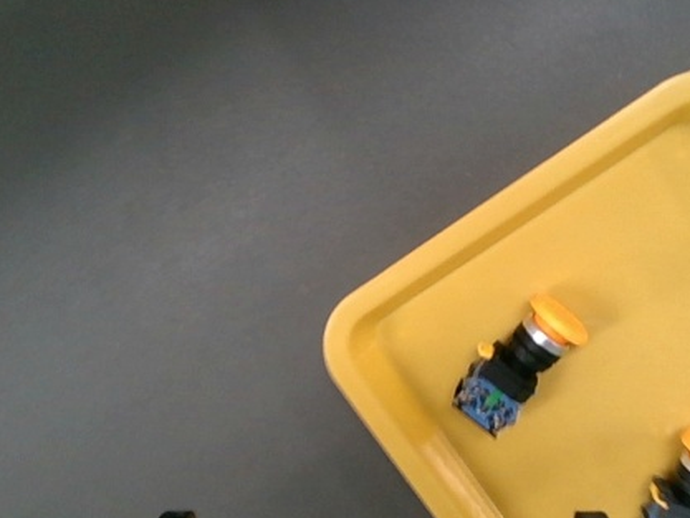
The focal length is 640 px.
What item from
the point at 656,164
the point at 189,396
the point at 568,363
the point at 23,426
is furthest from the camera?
the point at 23,426

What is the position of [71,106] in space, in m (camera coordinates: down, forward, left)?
(-0.090, 0.408, 0.162)

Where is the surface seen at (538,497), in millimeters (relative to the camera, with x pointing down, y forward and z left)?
(147, 376, -119)

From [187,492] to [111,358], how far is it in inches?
4.05

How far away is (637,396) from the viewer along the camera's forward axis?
1.154ft

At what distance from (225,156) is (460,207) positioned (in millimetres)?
141

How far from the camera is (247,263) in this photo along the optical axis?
0.398m

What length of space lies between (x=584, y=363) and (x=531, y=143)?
0.424 ft

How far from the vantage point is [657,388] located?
348mm

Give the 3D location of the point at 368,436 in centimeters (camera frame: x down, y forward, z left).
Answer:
(11.2, 39.8, -1.5)

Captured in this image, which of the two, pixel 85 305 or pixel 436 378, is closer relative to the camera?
pixel 436 378

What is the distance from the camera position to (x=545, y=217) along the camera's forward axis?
350 mm

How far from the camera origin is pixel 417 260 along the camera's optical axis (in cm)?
34.3

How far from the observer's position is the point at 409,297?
1.207 feet

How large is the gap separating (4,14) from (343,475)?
345 millimetres

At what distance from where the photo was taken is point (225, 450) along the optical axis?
42.2cm

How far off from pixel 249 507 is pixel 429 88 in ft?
0.952

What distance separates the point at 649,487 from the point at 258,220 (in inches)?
11.18

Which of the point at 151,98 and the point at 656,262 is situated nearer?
the point at 656,262

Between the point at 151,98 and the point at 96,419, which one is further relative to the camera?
the point at 96,419

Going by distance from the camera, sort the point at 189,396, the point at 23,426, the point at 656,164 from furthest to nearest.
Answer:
the point at 23,426 → the point at 189,396 → the point at 656,164

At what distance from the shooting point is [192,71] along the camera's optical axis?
1.270 feet

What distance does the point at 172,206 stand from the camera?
0.404m
